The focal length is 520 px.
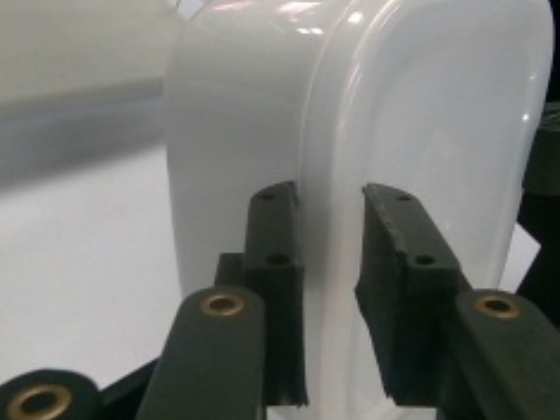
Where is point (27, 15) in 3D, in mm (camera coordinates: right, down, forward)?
(-161, -124, 343)

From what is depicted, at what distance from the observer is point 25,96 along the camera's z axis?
30.0 cm

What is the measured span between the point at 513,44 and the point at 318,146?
0.10 m

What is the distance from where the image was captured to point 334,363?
11.7cm

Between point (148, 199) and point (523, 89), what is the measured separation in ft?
0.70

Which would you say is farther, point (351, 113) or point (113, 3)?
point (113, 3)

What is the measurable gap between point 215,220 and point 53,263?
0.440ft

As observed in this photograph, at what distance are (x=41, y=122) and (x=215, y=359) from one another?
0.938ft

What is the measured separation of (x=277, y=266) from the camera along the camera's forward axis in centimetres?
8.0

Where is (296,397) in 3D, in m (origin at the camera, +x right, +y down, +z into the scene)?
(0.003, 0.029, 0.079)

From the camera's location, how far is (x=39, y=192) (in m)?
0.28

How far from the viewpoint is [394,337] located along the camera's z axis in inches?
3.19

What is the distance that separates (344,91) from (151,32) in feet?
1.10

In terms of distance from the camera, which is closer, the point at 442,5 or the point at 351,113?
the point at 351,113

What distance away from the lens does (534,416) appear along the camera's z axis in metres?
0.05

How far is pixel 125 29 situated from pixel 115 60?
0.04 meters

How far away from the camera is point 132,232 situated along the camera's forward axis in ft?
0.95

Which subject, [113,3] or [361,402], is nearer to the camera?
[361,402]

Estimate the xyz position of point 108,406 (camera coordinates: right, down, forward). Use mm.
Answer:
(-22, 25, 64)

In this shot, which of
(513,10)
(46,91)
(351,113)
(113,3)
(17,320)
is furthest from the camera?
(113,3)

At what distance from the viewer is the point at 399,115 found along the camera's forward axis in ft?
0.45

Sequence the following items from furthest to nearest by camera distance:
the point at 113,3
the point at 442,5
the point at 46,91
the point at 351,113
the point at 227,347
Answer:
the point at 113,3
the point at 46,91
the point at 442,5
the point at 351,113
the point at 227,347

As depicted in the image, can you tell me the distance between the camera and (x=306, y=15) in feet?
0.41
